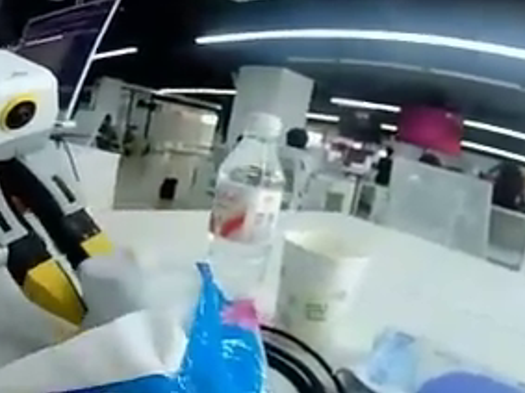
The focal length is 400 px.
- In image coordinates where y increases downward, which object has the smaller y value: the bottle located at (249, 186) or the paper cup?
[1] the bottle
[2] the paper cup
- [1] the bottle
- Turn the image a quarter turn counterclockwise. Which of the bottle located at (249, 186) or the paper cup would then be further right?
[1] the bottle
[2] the paper cup
- [2] the paper cup
